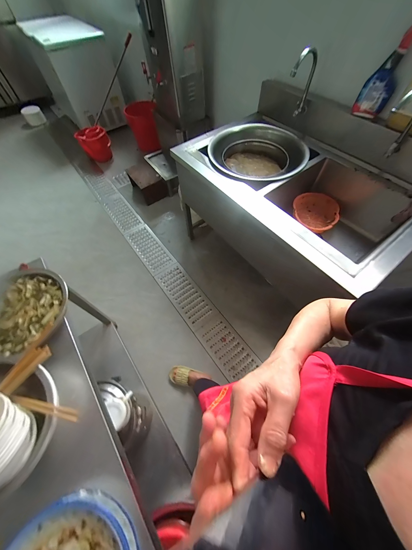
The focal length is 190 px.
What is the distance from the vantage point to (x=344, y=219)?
1100 mm

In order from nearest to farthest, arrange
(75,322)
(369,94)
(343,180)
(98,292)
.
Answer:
(369,94), (343,180), (75,322), (98,292)

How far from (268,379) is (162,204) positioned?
6.977 ft

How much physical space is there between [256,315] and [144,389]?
817 mm

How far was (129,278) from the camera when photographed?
1621 millimetres

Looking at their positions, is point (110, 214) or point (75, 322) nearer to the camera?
point (75, 322)

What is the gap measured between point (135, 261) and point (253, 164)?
1190 mm

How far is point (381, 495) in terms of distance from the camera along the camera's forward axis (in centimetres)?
14.5

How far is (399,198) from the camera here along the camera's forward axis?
888mm

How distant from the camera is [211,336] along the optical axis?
4.431 ft

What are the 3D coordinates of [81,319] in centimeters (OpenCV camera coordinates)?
(-75.9, 26.8, 118.4)

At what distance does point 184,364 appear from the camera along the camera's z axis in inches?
49.07

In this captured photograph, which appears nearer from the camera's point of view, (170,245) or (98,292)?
(98,292)

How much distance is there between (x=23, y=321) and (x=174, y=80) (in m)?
1.784

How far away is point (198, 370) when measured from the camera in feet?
4.026

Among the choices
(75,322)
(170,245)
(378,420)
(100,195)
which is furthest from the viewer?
(100,195)

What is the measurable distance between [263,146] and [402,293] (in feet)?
4.081

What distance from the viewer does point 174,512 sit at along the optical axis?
0.750 meters

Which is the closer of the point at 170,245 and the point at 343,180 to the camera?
the point at 343,180

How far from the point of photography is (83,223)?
1.895m

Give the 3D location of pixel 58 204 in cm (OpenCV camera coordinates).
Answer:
(-152.7, -72.8, 201.3)

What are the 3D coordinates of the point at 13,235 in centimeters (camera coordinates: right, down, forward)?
(-176.9, -36.5, 178.7)

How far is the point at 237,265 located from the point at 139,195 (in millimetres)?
1212
